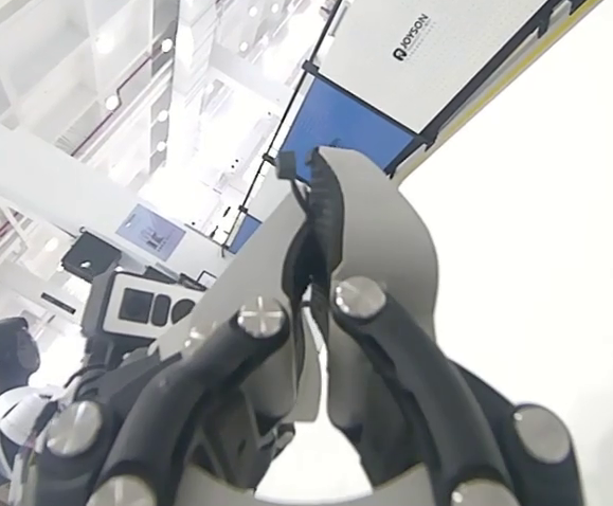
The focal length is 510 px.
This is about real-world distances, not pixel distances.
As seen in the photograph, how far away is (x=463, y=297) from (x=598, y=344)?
0.173 m

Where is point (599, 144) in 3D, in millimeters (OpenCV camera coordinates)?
(222, -83, 342)

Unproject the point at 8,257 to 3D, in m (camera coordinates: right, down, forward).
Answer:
(-5.052, 0.023, 8.388)

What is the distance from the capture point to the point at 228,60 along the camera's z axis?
8737 mm

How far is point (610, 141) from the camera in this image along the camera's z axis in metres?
0.331

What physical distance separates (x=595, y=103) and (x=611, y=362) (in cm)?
23.8

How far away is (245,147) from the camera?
29.371ft

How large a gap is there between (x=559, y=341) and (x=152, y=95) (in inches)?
374.71

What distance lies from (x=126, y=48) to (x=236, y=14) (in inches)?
84.35

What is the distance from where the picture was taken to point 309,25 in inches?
349.94

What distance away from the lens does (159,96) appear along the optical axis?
8.886 metres

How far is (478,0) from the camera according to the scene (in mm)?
2432

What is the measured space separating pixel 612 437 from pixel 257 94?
30.319 feet

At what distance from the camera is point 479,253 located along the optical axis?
1.433 ft

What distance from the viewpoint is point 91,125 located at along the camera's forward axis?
852.6cm

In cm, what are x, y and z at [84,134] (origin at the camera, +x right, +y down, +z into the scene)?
(-393.4, -217.6, 848.6)

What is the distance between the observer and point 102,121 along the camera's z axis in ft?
28.244
